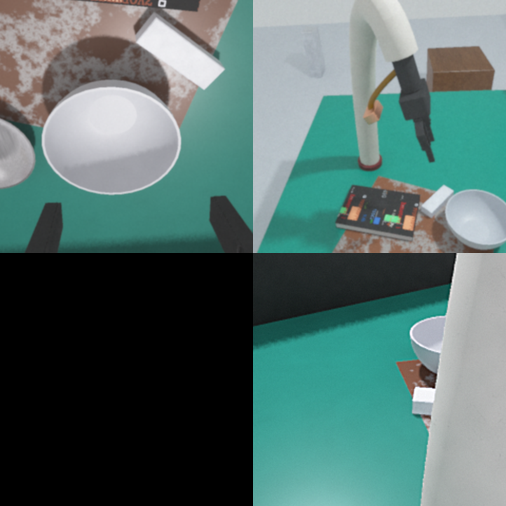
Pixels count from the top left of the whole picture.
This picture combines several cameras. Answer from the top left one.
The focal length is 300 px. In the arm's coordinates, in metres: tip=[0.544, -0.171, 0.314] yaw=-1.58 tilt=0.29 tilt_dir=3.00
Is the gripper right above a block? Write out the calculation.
Block: at (178, 51)
Spot straight below the gripper: (126, 28)
Error right in the picture ≈ 0.064 m
Error up in the picture ≈ -0.021 m
Picture right, in the arm's axes = (cos(yaw), sin(yaw)) = (cos(-1.58), sin(-1.58)) = (-0.009, -1.000)
Picture up, in the arm's axes = (-sin(yaw), cos(yaw)) = (1.000, -0.009)
Move = error right × picture right + error up × picture up = 0.064 × (-0.009, -1.000) + (-0.021) × (1.000, -0.009) = (-0.022, -0.064) m
Target = tip + move = (0.544, -0.171) + (-0.022, -0.064) = (0.522, -0.235) m
Length of the move = √((-0.022)² + (-0.064)²) = 0.068 m
Lined up (within 0.02 m)? 0.068 ≥ 0.02, so no
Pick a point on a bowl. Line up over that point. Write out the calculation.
Bowl: at (111, 137)
Spot straight below the gripper: (126, 28)
Error right in the picture ≈ -0.023 m
Error up in the picture ≈ -0.172 m
Picture right, in the arm's axes = (cos(yaw), sin(yaw)) = (cos(-1.58), sin(-1.58)) = (-0.009, -1.000)
Picture up, in the arm's axes = (-sin(yaw), cos(yaw)) = (1.000, -0.009)
Move = error right × picture right + error up × picture up = -0.023 × (-0.009, -1.000) + (-0.172) × (1.000, -0.009) = (-0.172, 0.025) m
Target = tip + move = (0.544, -0.171) + (-0.172, 0.025) = (0.372, -0.146) m
Length of the move = √((-0.172)² + 0.025²) = 0.174 m
Already lined up (within 0.02 m)? 0.174 ≥ 0.02, so no
